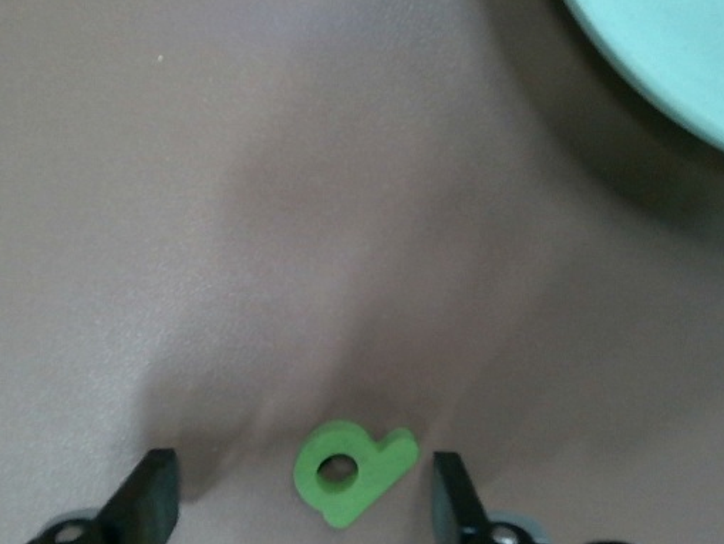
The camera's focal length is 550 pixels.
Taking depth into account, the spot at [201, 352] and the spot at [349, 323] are 4.3 cm apart.
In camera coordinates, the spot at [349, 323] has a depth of 15.6 cm.
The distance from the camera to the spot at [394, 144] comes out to 15.4 cm.
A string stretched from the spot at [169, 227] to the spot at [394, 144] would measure 6.7 cm.
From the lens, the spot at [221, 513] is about 15.7 cm away.
